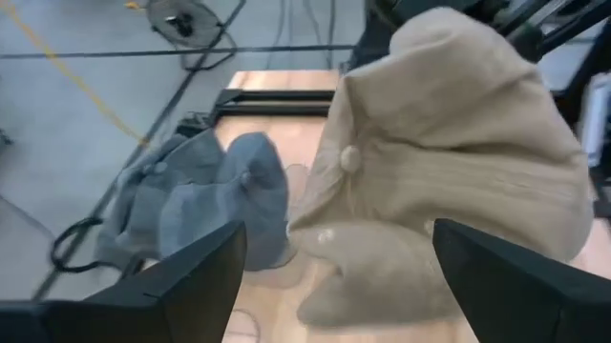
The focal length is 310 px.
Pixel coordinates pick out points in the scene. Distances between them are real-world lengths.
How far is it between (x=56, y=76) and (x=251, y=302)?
350.3cm

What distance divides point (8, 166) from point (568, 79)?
3.026m

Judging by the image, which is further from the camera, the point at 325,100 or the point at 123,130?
the point at 123,130

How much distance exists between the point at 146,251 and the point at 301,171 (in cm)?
31.6

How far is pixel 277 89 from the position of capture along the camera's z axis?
79.3cm

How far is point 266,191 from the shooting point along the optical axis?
1.220 feet

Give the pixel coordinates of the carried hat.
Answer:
(449, 143)

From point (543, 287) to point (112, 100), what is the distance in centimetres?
299.8

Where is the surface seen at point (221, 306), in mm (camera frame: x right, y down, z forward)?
(-24, 37, 85)

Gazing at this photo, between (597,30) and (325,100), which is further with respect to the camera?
(325,100)

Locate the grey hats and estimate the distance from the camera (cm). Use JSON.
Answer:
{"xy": [206, 194], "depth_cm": 37.6}

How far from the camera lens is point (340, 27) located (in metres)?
2.644

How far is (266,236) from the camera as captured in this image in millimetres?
368

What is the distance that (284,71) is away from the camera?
842 mm

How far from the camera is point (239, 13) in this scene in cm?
312.0

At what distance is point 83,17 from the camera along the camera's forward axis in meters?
3.706

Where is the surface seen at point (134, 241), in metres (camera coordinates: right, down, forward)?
(-0.205, 0.079, 0.361)

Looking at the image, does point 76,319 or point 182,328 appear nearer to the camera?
point 76,319

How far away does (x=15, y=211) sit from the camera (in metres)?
1.851
